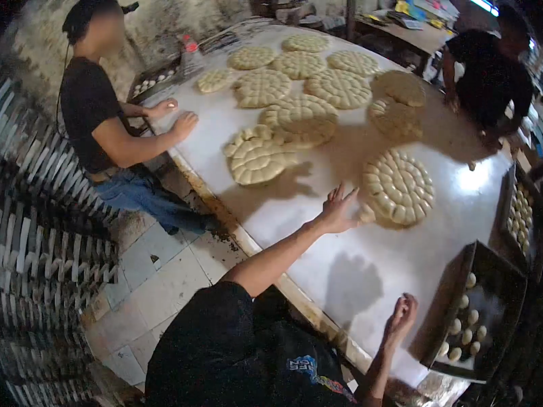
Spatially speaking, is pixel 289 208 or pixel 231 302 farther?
pixel 289 208

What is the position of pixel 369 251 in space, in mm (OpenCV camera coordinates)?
(266, 129, 513)

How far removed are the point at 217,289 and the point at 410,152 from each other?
0.70m

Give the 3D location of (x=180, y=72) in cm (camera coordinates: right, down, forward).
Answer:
(-57.1, -82.4, 103.0)

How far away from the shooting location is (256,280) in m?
0.38

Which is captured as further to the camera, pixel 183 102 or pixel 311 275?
pixel 183 102

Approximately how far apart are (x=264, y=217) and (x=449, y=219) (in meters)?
0.61

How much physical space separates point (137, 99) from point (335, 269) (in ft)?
5.18

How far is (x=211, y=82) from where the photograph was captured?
0.89m

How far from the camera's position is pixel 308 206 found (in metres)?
0.61

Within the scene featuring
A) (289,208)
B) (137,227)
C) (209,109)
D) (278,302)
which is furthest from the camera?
(137,227)

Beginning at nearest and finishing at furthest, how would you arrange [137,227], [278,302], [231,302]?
[231,302] → [278,302] → [137,227]

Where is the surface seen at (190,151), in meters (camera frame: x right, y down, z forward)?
(-0.381, -0.248, 0.910)

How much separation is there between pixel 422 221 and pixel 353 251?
0.24 m

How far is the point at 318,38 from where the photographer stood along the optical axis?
93.6cm

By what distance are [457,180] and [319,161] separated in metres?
0.52

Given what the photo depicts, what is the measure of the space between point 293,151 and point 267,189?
0.15 m

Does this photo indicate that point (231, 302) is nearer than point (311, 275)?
Yes

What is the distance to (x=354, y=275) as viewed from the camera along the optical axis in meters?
0.50

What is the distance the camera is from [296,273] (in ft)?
1.74

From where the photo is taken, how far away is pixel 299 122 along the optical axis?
0.69 m

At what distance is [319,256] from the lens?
533 mm

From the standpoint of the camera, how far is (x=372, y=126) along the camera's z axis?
63.8cm
